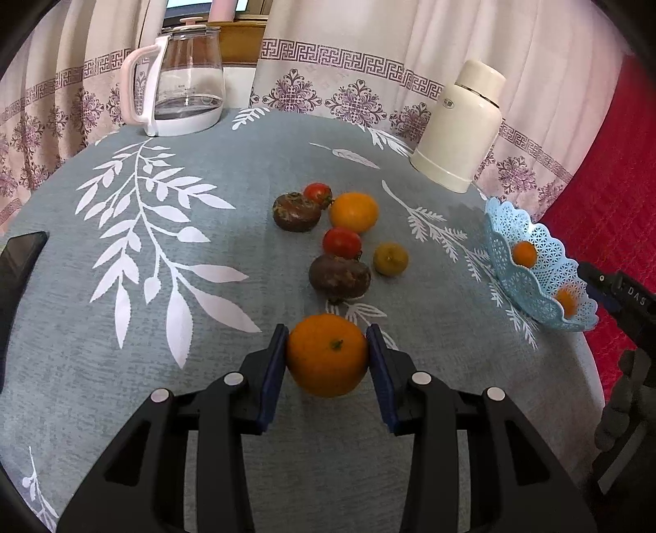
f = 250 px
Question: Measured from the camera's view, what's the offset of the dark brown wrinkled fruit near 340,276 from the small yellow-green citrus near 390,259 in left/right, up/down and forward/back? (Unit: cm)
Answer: Left: 4.1cm, down: 1.2cm and back: 3.8cm

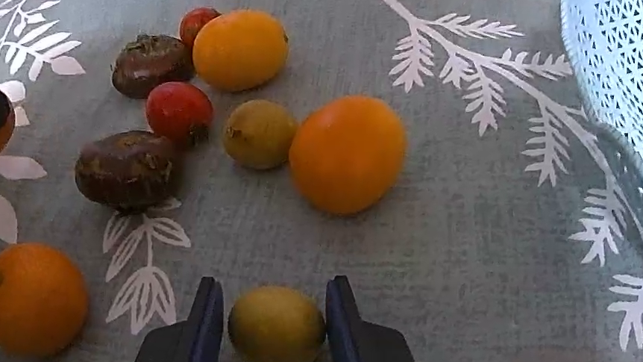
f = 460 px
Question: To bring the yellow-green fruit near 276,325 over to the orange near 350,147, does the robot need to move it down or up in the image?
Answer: Up

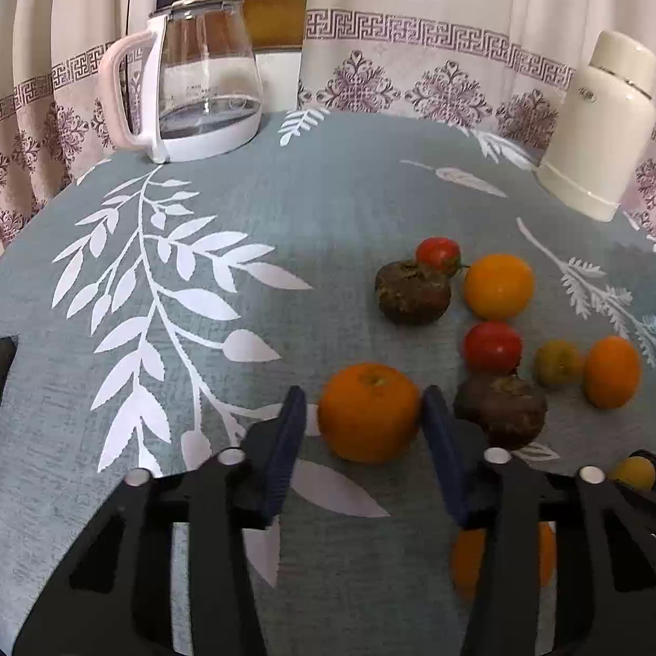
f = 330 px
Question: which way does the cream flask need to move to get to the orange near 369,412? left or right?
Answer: Left

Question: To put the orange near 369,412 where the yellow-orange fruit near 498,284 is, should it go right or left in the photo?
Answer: Right

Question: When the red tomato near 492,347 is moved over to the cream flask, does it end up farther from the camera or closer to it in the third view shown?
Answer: Farther

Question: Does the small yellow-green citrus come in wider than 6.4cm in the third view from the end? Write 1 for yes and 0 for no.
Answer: 0

